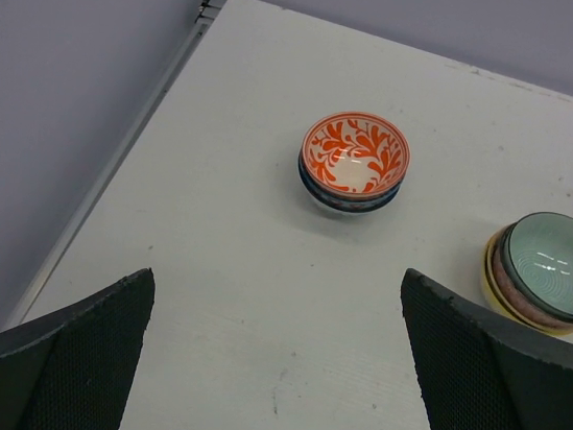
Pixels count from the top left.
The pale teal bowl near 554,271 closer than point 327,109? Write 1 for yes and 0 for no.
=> 1
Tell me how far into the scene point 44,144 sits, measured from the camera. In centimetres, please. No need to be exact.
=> about 43 centimetres
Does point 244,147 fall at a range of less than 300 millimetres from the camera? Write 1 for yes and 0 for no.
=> 0
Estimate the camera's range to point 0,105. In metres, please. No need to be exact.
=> about 0.37 metres
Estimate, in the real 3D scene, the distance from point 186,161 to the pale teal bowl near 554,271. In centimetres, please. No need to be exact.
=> about 43 centimetres
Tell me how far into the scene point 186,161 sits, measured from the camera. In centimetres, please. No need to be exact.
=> about 51 centimetres
